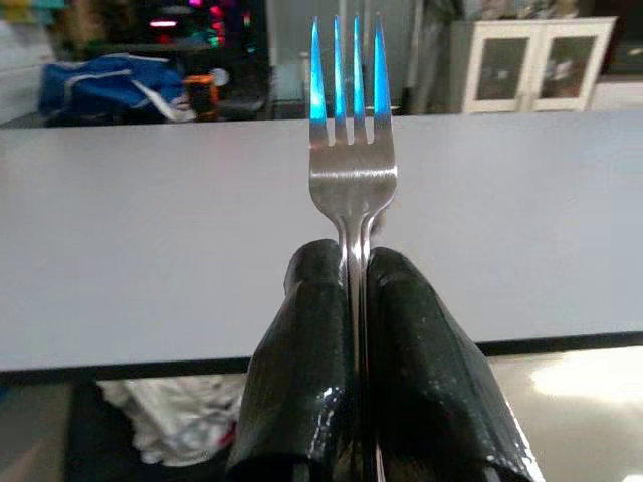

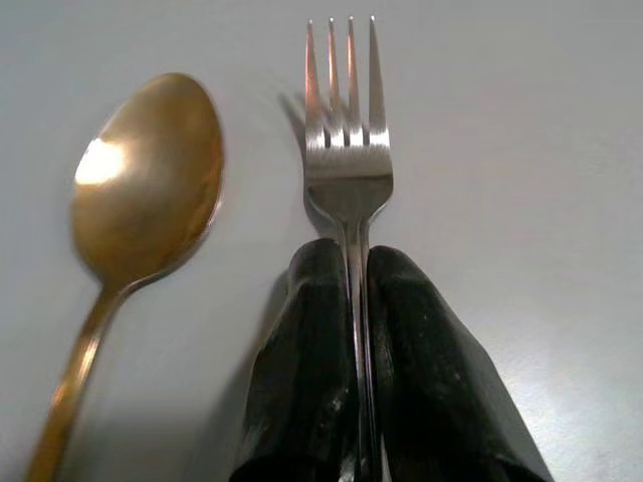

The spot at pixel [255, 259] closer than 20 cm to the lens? Yes.
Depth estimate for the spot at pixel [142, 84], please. It's roughly 12.7 cm from the lens.
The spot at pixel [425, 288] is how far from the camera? The depth is 7.4 cm.
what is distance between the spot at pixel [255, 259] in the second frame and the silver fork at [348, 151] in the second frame Estimated: 4.1 cm.
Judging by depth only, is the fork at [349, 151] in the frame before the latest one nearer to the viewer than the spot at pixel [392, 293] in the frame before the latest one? No.
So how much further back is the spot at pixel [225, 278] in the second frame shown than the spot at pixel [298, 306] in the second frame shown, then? The gap is 3.6 cm.
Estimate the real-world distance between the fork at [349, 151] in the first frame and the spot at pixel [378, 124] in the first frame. They're about 1.4 cm apart.
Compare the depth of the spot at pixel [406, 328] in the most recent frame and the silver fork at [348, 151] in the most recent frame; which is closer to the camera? The spot at pixel [406, 328] in the most recent frame.
